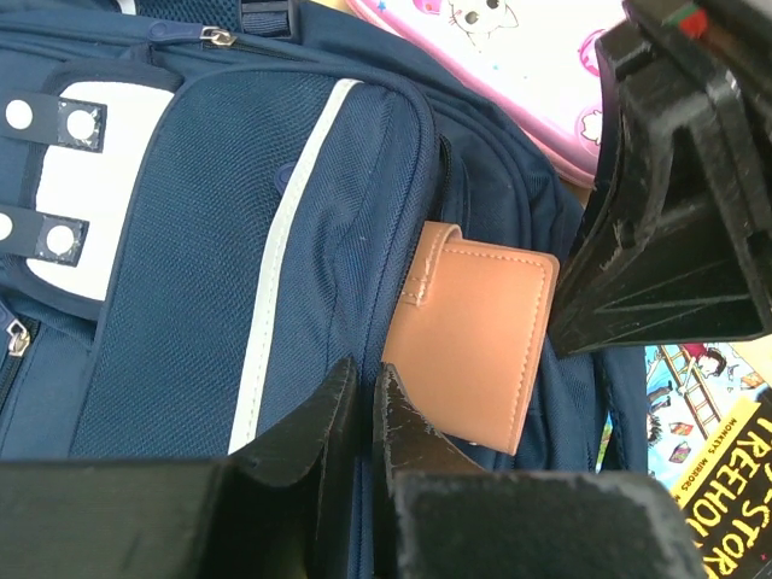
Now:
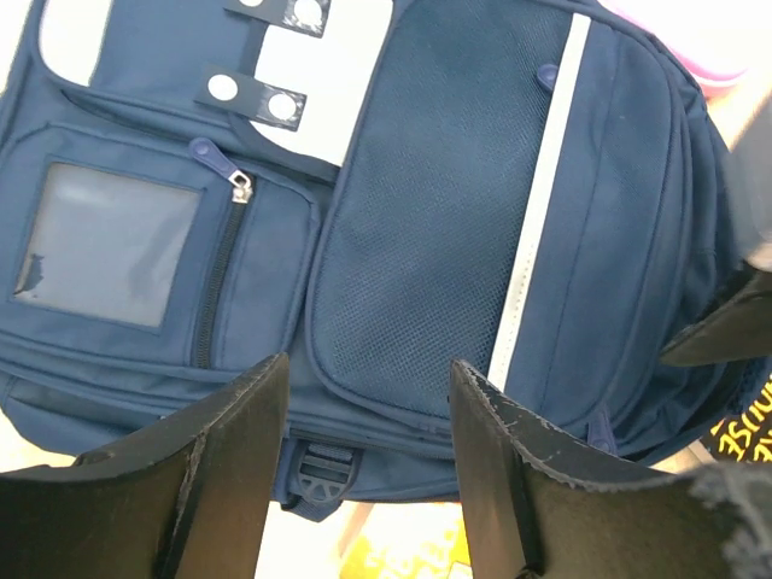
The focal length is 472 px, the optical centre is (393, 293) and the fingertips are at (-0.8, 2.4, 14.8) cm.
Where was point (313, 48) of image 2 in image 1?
[90, 166]
